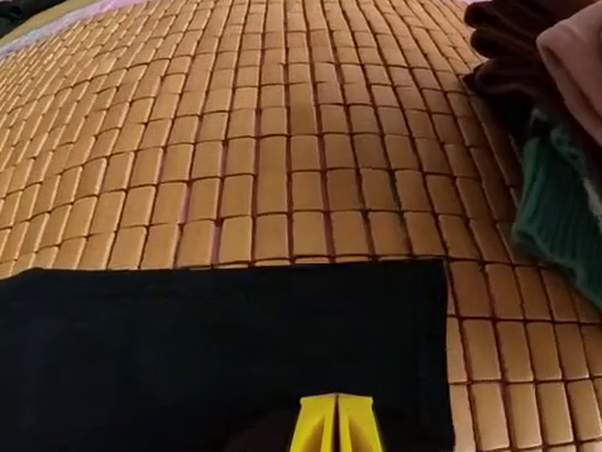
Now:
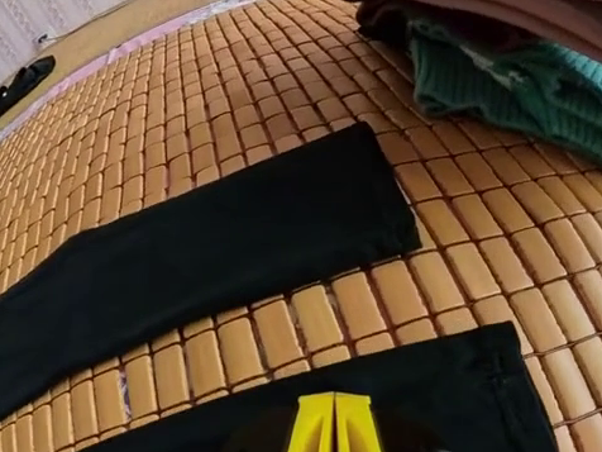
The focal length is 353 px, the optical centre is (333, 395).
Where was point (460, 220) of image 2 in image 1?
[508, 419]
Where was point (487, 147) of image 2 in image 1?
[562, 319]
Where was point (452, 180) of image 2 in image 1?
[516, 358]
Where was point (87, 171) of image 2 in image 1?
[91, 147]
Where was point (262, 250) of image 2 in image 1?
[286, 402]
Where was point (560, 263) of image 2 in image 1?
out of view
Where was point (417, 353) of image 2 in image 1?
out of view
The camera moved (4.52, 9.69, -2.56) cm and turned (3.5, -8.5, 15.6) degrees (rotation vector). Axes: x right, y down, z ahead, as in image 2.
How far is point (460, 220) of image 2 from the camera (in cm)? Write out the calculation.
Match in image 1: (508, 419)
Lens distortion: too large to triangulate
Depth by eye ≈ 18.8 cm
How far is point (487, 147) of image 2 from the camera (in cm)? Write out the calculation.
Match in image 1: (562, 319)
Lens distortion: too large to triangulate
Depth by eye ≈ 19.9 cm
